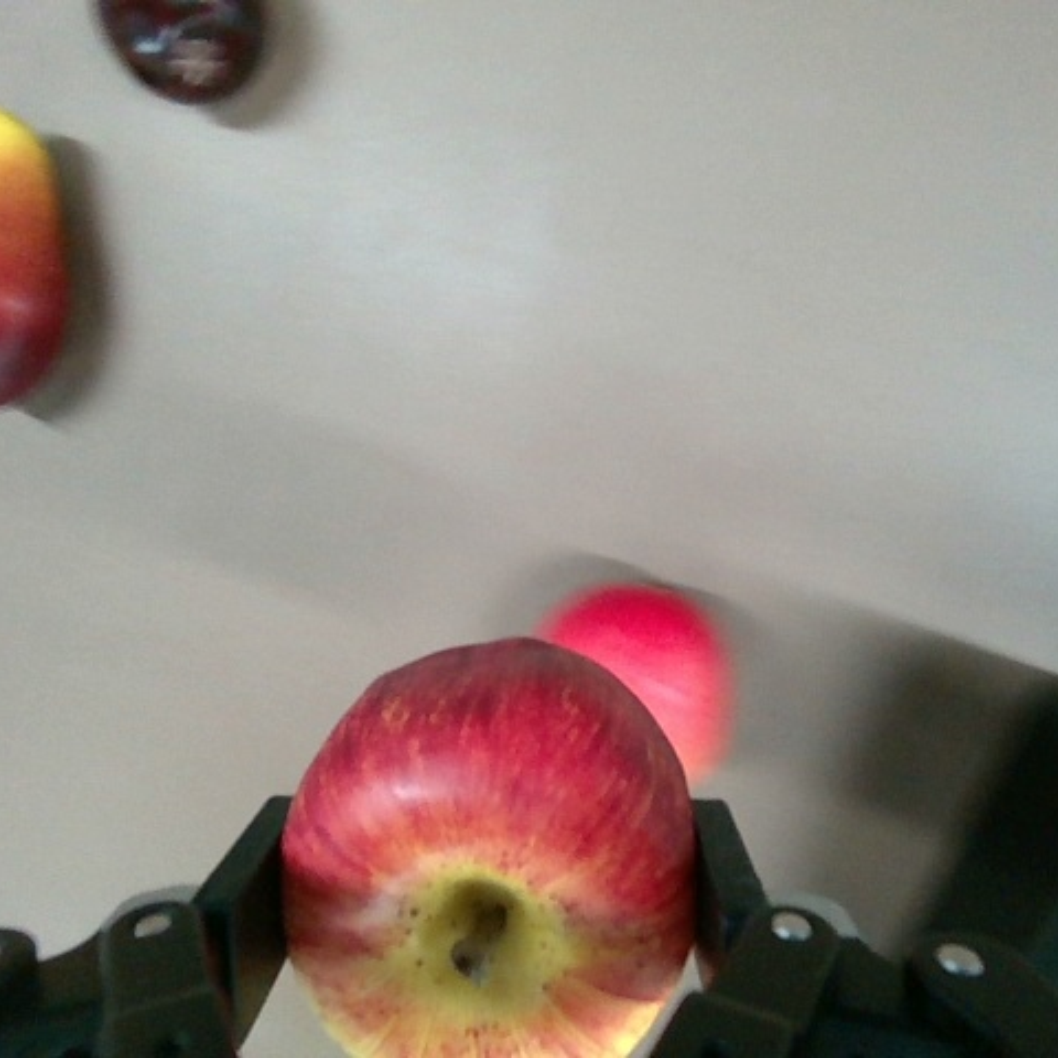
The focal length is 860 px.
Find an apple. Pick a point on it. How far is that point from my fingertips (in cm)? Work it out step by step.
Where the fingertips would meet: pixel (495, 861), depth ~ 16.4 cm
Apple: pixel (490, 827), depth ~ 12.1 cm
Forward = object depth - fingertip depth = 12.1 - 16.4 = -4.3 cm
Right of the fingertips ~ 0.2 cm
Down from the fingertips ~ -2.1 cm
Distance = sqrt(forward**2 + right**2 + down**2) = sqrt((-4.3)**2 + 0.2**2 + (-2.1)**2) = 4.8 cm
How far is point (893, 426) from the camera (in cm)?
32.6
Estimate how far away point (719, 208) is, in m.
0.322
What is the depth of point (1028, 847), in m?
0.298
